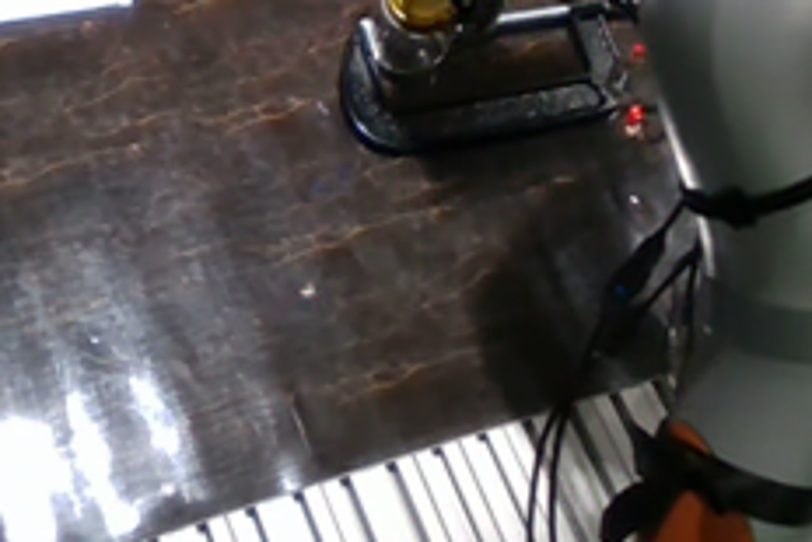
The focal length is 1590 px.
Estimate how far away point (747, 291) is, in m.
0.929
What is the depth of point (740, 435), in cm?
94.3
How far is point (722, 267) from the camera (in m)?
0.944
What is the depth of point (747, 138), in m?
0.872
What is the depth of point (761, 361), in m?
0.932
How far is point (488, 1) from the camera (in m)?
1.445
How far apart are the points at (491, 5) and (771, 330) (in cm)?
58.7
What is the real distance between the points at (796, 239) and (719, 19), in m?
0.140
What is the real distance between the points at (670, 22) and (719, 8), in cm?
3.2
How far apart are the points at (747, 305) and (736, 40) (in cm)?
17.2
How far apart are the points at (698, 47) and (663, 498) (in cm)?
29.1
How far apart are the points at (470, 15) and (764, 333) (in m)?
0.623
